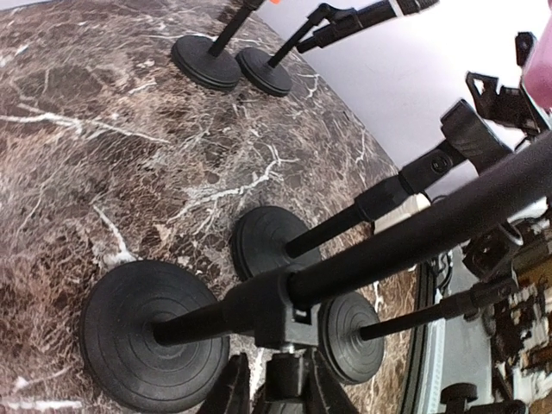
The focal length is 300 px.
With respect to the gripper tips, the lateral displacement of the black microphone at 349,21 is 112 millimetres to the right.
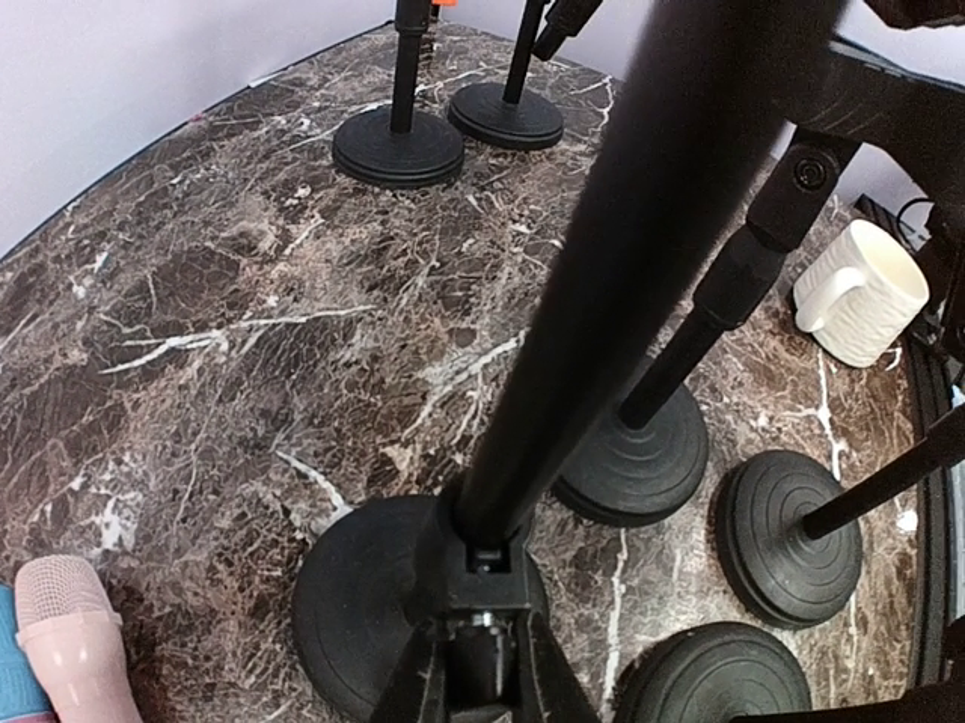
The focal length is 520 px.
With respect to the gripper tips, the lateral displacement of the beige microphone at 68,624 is 156 millimetres to the left.
